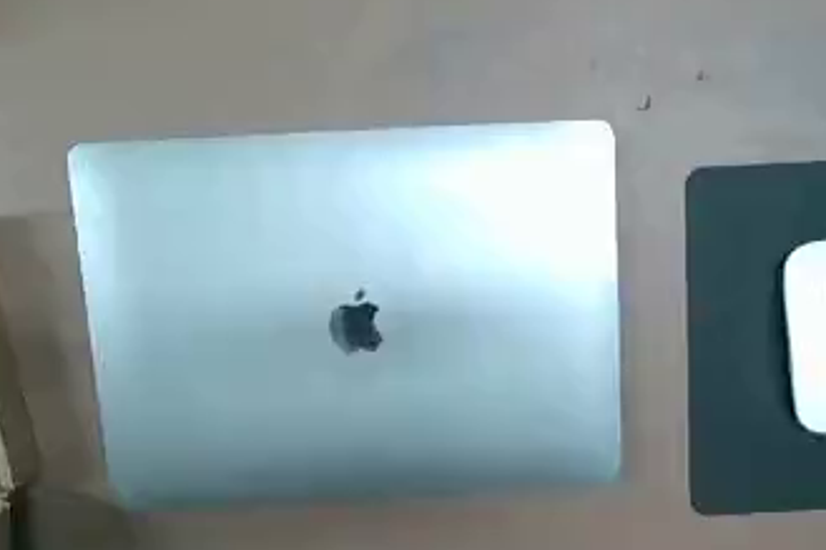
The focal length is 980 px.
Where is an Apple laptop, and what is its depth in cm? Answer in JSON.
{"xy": [372, 312], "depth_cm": 56.2}
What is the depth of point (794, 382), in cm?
56.3
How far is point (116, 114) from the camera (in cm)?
54.1
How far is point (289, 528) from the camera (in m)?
0.59
